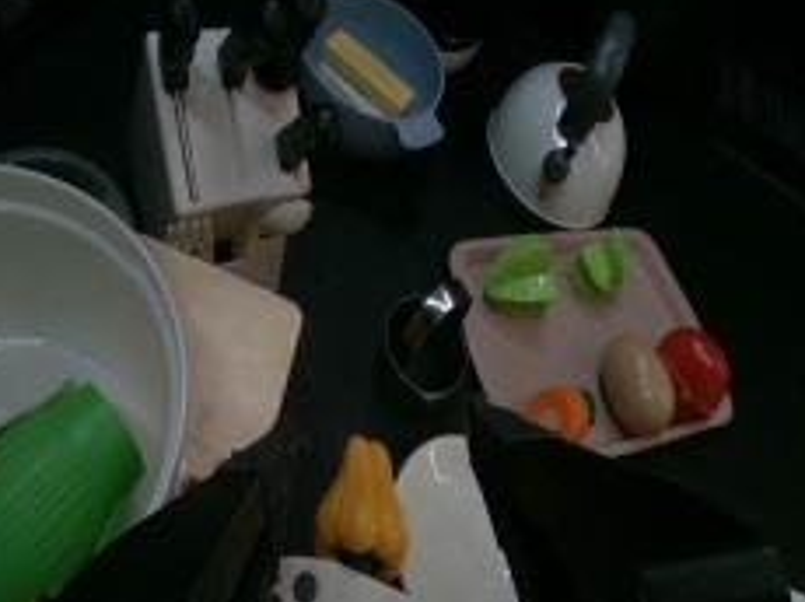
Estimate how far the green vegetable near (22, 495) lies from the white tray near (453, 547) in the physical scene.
230 mm
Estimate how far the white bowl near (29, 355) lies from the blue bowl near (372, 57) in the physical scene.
307 mm
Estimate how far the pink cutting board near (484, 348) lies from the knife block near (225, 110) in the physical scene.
219 mm
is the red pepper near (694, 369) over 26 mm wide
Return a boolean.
true
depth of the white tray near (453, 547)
333 mm
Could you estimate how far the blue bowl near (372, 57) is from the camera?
445 mm
